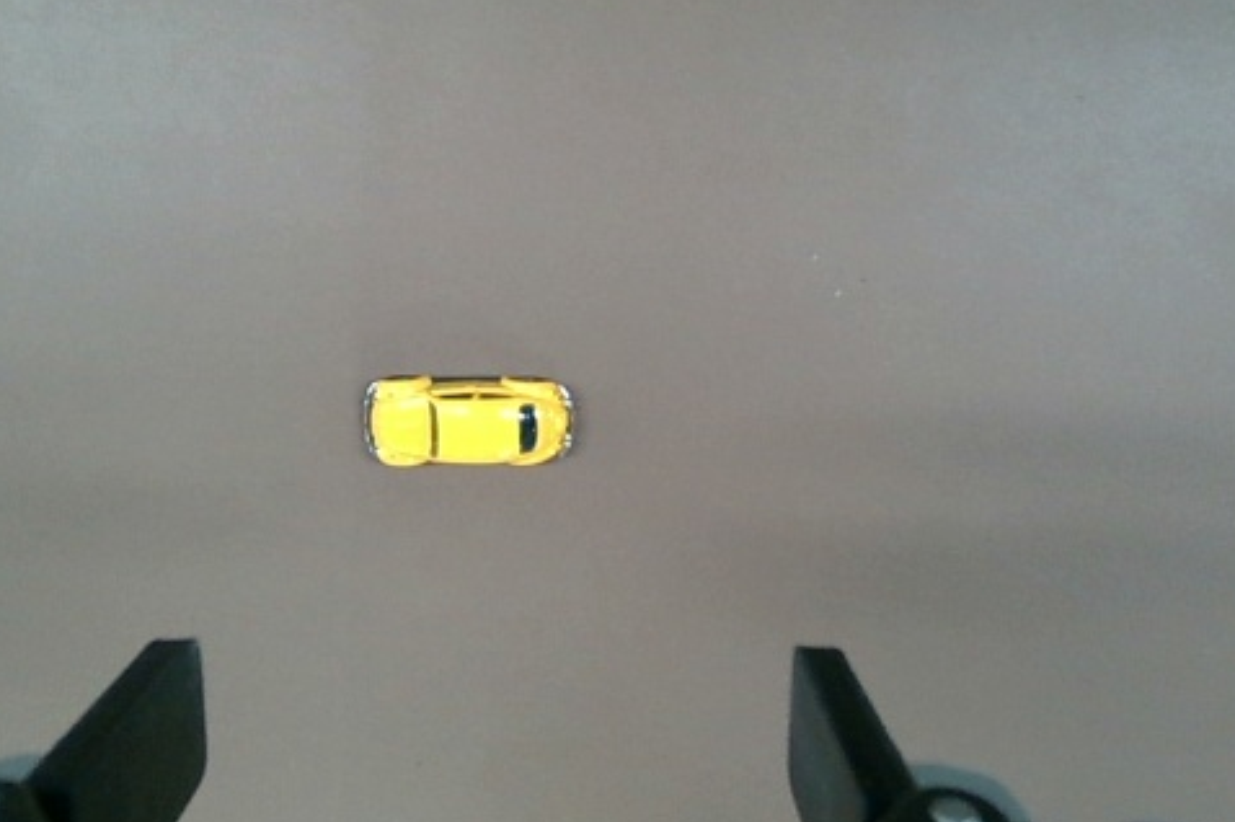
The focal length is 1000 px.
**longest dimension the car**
11.1 cm

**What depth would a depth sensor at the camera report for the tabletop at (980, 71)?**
52.9 cm

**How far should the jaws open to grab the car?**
4.5 cm

